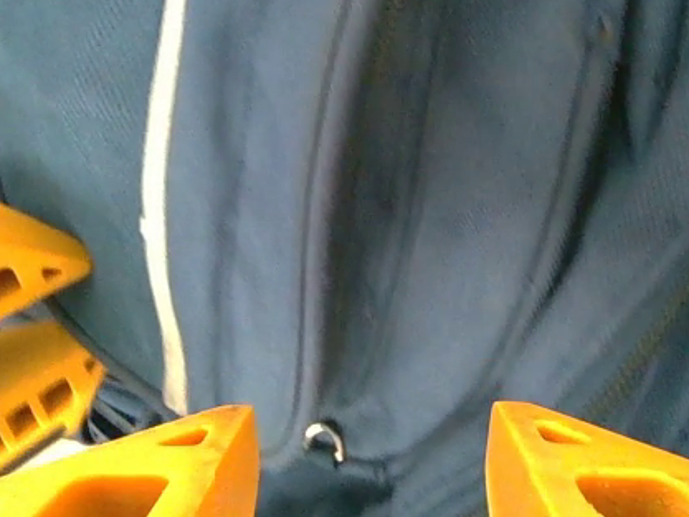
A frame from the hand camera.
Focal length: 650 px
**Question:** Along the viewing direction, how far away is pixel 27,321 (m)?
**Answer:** 0.238 metres or so.

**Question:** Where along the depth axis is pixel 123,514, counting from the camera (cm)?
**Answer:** I'd estimate 7.8 centimetres.

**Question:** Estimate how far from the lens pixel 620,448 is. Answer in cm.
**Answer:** 7.8 centimetres from the camera.

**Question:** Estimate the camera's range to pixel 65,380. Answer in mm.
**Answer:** Around 224 millimetres.

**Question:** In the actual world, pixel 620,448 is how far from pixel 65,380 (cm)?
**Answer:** approx 19.3 centimetres

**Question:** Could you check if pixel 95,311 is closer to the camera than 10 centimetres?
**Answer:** No

